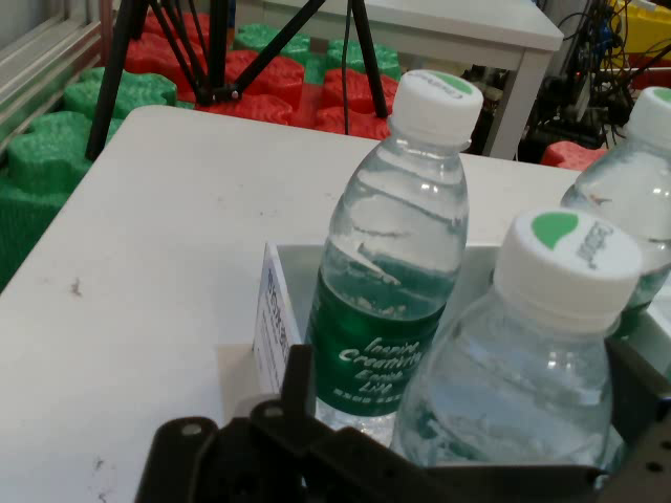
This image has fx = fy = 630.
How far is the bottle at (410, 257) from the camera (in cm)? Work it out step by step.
Actual size: about 5.7 cm
Edge pixels: (329, 231), (457, 272)
Size in the image = sqrt((457 - 329)^2 + (272 - 231)^2) = 134 px
Depth = focal length * actual size / size in the image = 630 * 5.7 / 134 = 26.8 cm
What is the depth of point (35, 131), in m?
0.682
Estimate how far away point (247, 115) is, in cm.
78.7
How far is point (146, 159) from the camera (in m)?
0.553
